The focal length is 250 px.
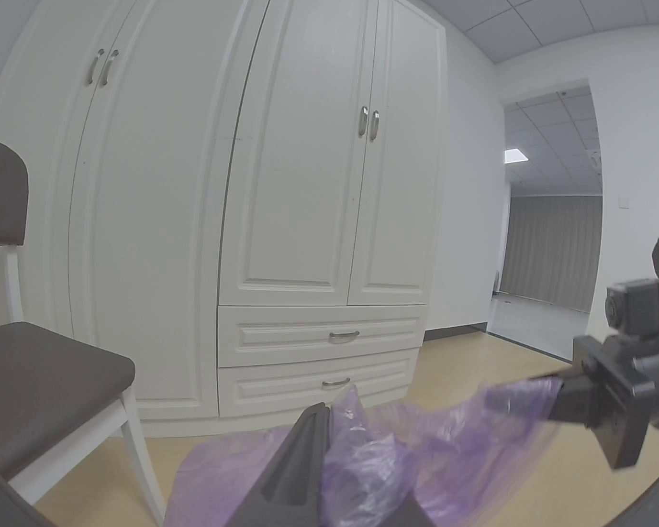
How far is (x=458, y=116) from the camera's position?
1.742 meters

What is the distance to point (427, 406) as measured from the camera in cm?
94.4

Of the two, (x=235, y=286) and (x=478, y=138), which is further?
(x=478, y=138)

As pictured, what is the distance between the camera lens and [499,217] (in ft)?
6.960

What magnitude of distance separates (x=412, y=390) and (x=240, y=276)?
3.170ft

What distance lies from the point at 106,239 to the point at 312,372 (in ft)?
2.333

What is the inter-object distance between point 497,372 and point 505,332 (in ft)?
3.950

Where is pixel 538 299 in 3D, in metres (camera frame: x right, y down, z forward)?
(4.866, 0.753, 4.664)

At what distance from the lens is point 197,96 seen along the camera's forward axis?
52.9 centimetres

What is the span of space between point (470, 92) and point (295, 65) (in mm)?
2030

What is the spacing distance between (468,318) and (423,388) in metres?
1.251

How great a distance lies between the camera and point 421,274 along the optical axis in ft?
3.086

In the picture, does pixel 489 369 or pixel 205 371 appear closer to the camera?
pixel 205 371

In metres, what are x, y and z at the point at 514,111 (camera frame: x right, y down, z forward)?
(2.608, -2.207, 2.720)

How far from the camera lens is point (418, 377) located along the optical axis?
4.005 feet

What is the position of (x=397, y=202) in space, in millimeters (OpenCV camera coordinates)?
(237, -218, 847)

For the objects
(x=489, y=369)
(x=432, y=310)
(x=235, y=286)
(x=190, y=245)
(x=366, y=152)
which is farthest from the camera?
(x=432, y=310)

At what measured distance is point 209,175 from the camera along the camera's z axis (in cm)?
57.5

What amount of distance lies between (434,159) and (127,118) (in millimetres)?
1018

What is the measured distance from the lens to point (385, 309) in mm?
869

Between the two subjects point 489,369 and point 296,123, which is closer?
point 296,123

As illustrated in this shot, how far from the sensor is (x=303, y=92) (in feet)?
2.143

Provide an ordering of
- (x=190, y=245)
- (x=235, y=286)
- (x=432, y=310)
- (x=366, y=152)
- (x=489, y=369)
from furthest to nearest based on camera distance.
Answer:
(x=432, y=310), (x=489, y=369), (x=366, y=152), (x=235, y=286), (x=190, y=245)
